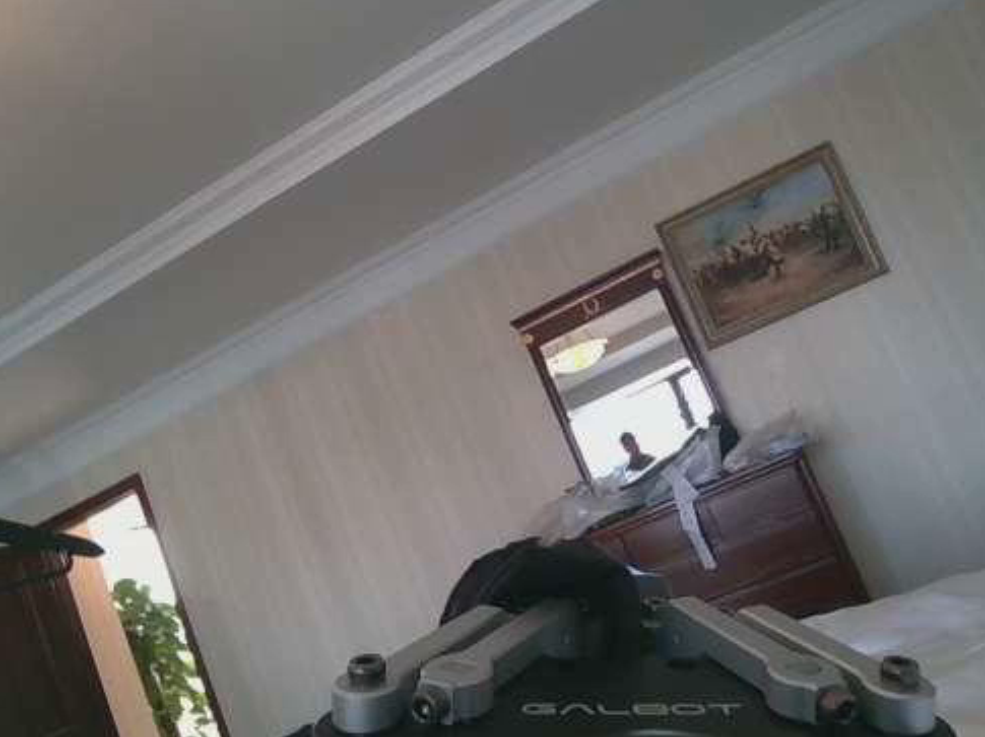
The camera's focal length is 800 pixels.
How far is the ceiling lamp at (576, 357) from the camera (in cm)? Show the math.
Physical span ≈ 27.6 cm
Edges: (551, 370), (606, 343)
Span in pixels = √((606 − 551)² + (370 − 343)²) = 61 px
Depth = focal length × physical span ÷ span in pixels = 800 × 27.6 ÷ 61 = 362.0 cm
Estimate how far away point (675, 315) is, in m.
3.468
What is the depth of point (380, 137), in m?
2.891
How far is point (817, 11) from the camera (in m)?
3.267
